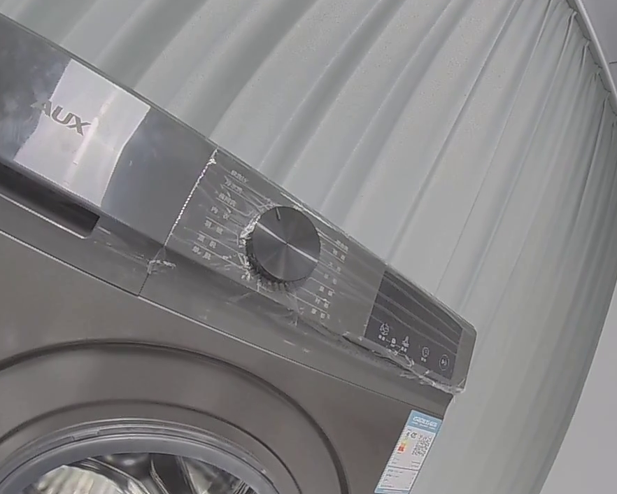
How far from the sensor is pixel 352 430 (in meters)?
0.340

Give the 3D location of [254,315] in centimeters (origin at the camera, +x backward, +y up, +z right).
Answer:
(-29.3, -5.4, -4.4)

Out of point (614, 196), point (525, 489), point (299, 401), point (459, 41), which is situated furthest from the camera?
point (614, 196)

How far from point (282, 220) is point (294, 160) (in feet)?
2.093

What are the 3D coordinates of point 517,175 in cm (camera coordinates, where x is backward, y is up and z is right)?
(-133.5, 32.6, 82.0)

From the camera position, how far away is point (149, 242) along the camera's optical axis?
25.5cm

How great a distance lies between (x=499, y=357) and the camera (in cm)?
133.3

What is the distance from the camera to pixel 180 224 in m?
0.264

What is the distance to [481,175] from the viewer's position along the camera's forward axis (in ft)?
4.024

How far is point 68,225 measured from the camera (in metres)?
0.238

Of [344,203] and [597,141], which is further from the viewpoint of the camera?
[597,141]

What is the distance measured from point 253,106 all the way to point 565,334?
1869mm

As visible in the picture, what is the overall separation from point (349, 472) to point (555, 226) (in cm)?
167.1

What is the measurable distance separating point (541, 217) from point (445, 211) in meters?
0.662

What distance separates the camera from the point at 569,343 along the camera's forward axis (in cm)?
166.1

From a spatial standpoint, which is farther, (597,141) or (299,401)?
(597,141)

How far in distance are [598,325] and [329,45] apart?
231.0 centimetres

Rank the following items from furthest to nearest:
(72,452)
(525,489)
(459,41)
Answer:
(525,489), (459,41), (72,452)

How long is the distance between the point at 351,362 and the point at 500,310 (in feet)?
4.014

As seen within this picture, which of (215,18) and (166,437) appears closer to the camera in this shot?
(166,437)

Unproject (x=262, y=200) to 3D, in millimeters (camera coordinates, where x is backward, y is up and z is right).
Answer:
(-301, 37, -37)

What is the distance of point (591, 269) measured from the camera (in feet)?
5.775

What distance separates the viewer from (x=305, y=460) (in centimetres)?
32.6
